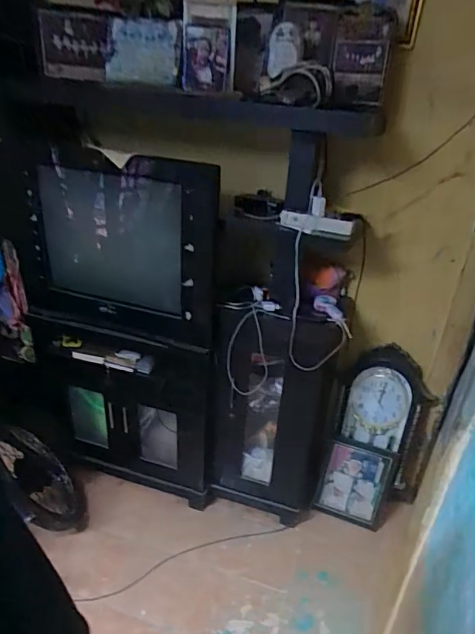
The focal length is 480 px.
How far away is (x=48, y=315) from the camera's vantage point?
1.814 meters

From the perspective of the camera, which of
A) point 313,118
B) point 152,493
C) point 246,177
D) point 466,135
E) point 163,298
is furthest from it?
point 163,298

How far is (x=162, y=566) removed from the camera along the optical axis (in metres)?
1.656

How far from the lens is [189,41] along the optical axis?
1.371 meters

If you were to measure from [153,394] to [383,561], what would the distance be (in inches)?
43.31

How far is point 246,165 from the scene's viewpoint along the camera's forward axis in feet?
5.761

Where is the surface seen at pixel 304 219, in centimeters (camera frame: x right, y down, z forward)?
(20.1, -26.6, 149.9)

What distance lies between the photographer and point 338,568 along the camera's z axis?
5.502ft

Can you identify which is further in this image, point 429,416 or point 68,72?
point 429,416

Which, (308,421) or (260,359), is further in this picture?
(308,421)

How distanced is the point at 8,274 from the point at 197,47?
991 millimetres

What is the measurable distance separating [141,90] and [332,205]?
27.53 inches

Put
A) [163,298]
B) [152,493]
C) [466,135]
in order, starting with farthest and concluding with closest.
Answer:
[163,298] > [152,493] > [466,135]

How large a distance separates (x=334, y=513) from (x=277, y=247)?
113.6cm

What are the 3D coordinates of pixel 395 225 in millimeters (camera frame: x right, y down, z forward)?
(562, -300, 1789)

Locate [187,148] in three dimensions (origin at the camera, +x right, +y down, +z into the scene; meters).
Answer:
(-0.161, -0.535, 1.783)

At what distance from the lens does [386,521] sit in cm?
183.4

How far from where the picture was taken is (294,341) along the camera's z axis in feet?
5.424

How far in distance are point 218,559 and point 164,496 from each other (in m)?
0.396

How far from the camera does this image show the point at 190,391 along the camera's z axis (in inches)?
69.55

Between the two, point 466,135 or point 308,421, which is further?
point 308,421

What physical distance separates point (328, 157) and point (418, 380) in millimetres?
885

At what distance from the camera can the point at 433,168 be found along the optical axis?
1658 millimetres
